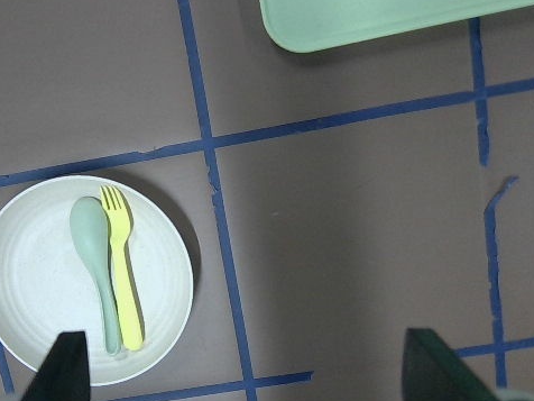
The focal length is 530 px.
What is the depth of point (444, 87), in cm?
44.9
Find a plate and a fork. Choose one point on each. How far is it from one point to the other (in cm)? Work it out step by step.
Plate: pixel (36, 288), depth ≈ 50.4 cm
Fork: pixel (111, 198), depth ≈ 47.0 cm
Offset in the image plane ≈ 11.6 cm
Depth offset = 50.4 − 47.0 = 3.4 cm
Distance = √(offset in the image plane² + depth offset²) = √(11.6² + 3.4²) = 12.1 cm
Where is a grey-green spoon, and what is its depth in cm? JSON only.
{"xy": [89, 220], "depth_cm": 46.8}
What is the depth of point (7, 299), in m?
0.50
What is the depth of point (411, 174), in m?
0.47
